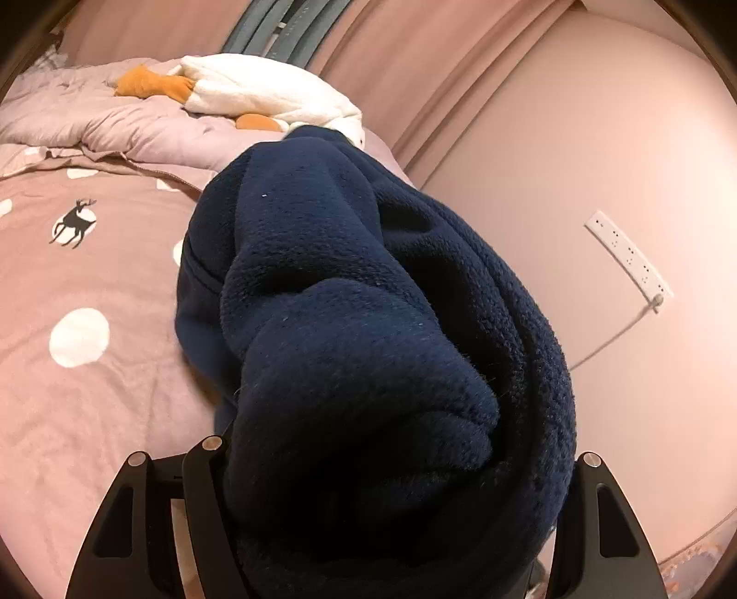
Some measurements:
### Is the spot at pixel (440,194) out past 300 centimetres from the camera?
No

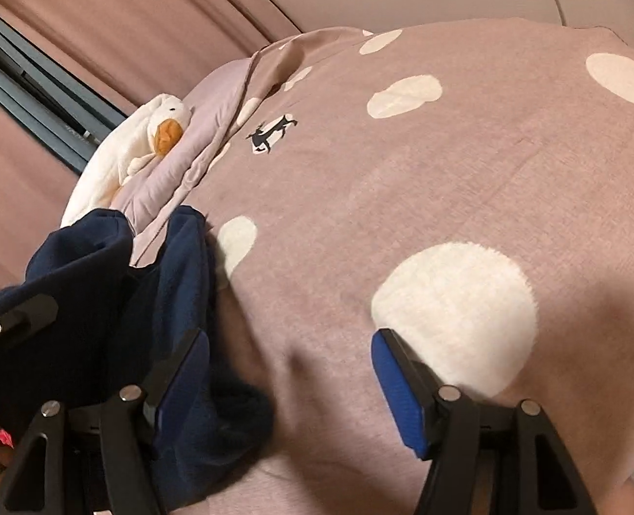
### Is the spot at pixel (550,247) out past 4.3 centimetres from the camera?
Yes

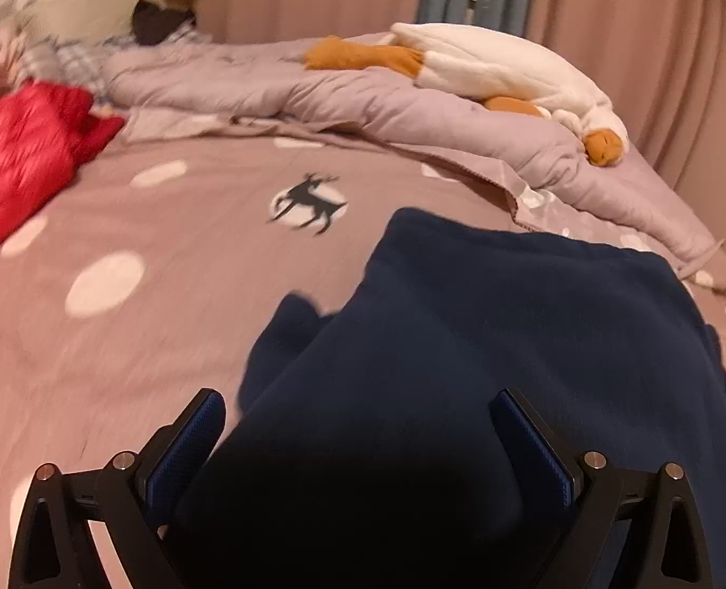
### Is the spot at pixel (161,402) out past 10 centimetres from the camera?
Yes

